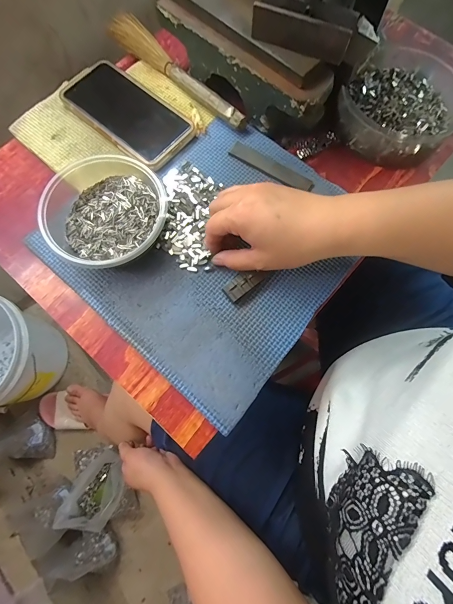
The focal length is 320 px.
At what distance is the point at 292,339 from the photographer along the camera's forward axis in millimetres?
303

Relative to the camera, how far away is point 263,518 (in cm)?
37.4

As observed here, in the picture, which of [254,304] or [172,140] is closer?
[254,304]

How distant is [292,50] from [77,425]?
92.3 centimetres

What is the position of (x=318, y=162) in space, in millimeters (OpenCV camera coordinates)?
(109, -165, 372)

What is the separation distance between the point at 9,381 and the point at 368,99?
32.42 inches

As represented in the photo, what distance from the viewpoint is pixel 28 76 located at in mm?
491

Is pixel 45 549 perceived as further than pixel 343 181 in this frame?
Yes

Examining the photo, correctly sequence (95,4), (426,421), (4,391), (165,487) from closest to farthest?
(426,421), (165,487), (95,4), (4,391)

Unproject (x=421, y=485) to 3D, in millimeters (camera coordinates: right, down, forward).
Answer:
(108, 102, 175)

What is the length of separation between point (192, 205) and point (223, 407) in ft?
0.67

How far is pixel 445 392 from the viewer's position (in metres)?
0.20

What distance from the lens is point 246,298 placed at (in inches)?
12.31

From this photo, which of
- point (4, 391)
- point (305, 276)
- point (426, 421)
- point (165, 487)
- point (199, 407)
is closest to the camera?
point (426, 421)

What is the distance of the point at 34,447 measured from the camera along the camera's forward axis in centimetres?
82.5

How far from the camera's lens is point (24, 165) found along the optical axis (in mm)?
366

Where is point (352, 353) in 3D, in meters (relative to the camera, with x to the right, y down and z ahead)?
(0.159, 0.065, 0.397)

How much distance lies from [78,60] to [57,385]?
0.79 m

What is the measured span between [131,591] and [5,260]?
2.937 ft

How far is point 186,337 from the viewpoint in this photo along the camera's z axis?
0.30m

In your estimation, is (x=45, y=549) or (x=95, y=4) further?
(x=45, y=549)

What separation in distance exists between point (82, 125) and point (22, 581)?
0.89 meters

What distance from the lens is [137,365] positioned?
304 mm
